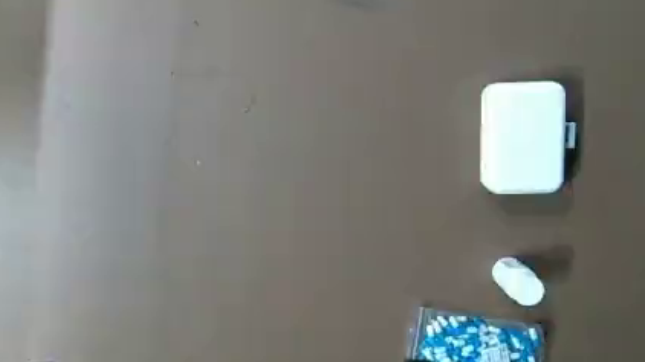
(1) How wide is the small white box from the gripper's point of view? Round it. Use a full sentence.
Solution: The small white box is roughly 8 cm across.
